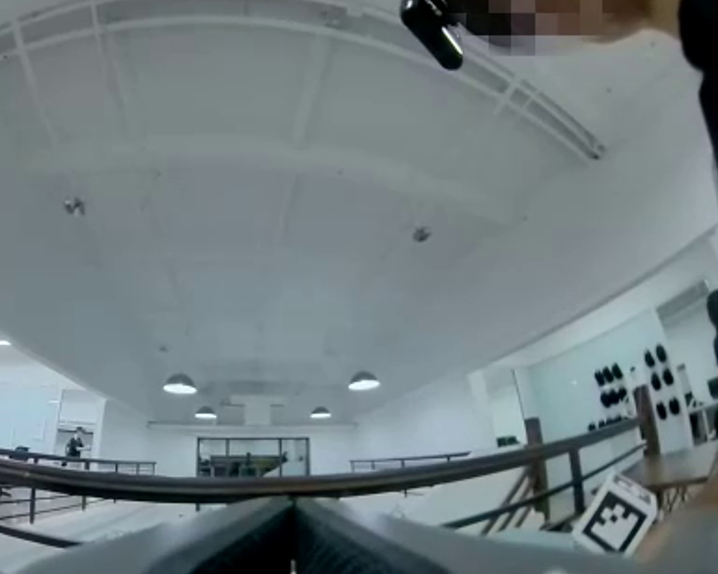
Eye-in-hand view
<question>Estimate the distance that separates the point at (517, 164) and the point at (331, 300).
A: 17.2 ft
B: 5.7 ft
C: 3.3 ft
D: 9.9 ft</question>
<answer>D: 9.9 ft</answer>
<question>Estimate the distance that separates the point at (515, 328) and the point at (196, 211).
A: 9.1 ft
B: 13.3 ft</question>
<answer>B: 13.3 ft</answer>
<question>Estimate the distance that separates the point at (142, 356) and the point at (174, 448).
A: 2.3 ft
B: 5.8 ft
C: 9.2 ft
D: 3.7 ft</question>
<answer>C: 9.2 ft</answer>
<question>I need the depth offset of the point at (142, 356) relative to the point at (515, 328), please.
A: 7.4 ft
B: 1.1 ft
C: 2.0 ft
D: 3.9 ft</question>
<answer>C: 2.0 ft</answer>
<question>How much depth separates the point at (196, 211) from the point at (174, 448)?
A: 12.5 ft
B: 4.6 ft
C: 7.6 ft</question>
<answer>C: 7.6 ft</answer>
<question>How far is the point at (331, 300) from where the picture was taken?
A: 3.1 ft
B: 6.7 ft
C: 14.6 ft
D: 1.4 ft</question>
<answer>C: 14.6 ft</answer>
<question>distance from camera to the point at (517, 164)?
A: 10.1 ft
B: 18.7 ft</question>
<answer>A: 10.1 ft</answer>
